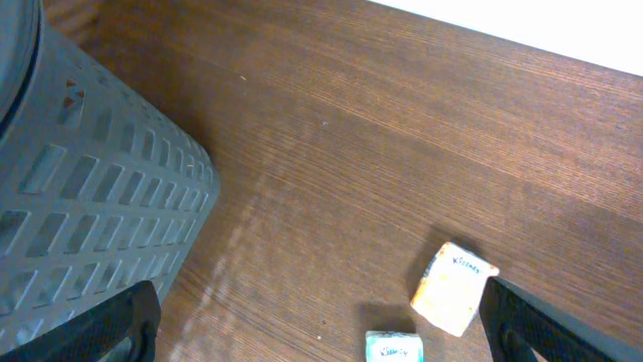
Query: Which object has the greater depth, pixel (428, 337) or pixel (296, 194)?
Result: pixel (296, 194)
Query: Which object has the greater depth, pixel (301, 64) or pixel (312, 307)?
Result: pixel (301, 64)
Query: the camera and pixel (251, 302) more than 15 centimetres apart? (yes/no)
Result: yes
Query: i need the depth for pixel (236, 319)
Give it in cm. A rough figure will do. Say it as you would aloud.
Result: thirty-seven centimetres
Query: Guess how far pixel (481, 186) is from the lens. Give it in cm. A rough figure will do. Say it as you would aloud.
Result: thirty-five centimetres
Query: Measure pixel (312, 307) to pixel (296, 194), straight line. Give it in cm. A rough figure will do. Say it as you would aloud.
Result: thirteen centimetres
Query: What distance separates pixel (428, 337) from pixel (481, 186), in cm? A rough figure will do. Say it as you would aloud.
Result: seventeen centimetres
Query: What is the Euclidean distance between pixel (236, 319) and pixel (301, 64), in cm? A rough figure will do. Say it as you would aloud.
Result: thirty-two centimetres
